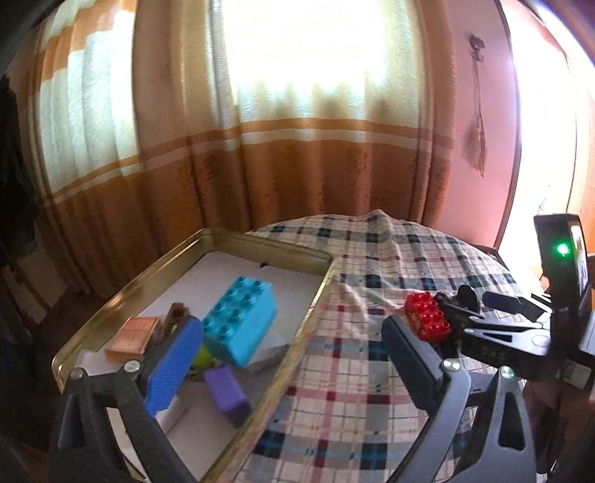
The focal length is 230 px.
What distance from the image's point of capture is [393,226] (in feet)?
1.26

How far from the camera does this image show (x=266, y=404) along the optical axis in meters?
0.12

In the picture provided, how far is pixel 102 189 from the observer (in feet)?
2.18

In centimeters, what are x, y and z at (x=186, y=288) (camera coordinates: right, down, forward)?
(-13.5, 4.4, 26.9)

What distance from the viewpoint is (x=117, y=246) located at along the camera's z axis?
0.80 metres

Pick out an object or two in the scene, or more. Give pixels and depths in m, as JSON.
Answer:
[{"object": "copper-coloured flat box", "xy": [132, 335], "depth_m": 0.164}, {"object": "cyan building brick", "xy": [240, 322], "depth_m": 0.148}, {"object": "gold metal tray", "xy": [260, 243], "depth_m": 0.288}, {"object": "purple block", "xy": [226, 394], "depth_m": 0.122}, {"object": "red brick", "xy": [427, 315], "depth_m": 0.201}]

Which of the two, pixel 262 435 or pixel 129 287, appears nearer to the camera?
pixel 262 435

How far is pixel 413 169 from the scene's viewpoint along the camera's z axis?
0.55 meters

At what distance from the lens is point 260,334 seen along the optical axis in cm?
17.1

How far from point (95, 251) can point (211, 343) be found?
1.22m

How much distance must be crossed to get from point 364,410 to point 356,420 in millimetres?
11

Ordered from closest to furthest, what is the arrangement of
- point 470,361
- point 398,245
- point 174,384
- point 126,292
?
point 174,384, point 470,361, point 126,292, point 398,245

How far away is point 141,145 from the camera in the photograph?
48.9cm

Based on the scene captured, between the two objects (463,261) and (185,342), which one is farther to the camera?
(463,261)

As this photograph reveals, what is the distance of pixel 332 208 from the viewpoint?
684 mm

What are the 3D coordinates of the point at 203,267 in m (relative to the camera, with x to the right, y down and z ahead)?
(-0.123, 0.019, 0.302)

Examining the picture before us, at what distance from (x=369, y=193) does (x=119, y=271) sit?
1177 millimetres

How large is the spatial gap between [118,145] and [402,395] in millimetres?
971
